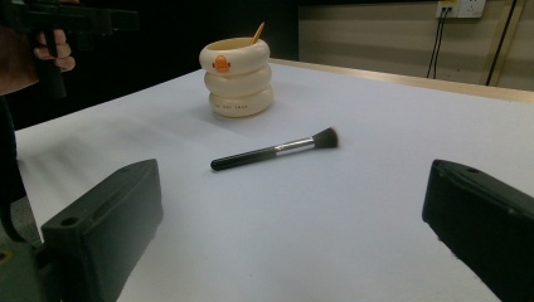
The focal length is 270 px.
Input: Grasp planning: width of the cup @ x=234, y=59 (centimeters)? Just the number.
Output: 9.9
